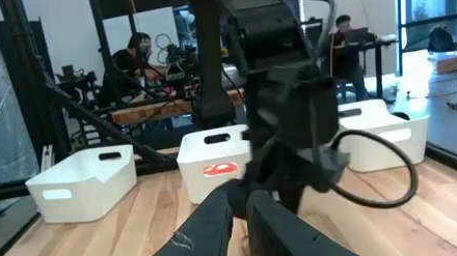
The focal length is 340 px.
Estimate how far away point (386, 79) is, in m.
4.01
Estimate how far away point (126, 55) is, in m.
2.42
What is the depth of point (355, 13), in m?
3.83
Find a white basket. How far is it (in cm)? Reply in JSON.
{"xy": [79, 189], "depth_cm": 56.8}
